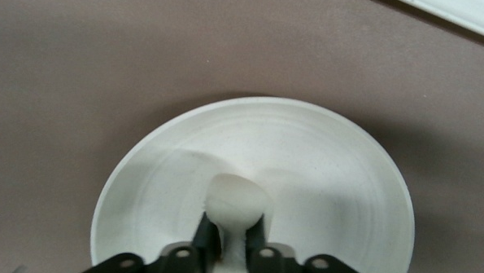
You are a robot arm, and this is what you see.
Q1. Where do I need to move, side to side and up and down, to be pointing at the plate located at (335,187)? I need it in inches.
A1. right by 2.4 in, up by 0.8 in

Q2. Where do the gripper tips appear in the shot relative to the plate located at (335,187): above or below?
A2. below

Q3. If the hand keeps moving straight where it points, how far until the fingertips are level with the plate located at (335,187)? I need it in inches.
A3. 1.3 in

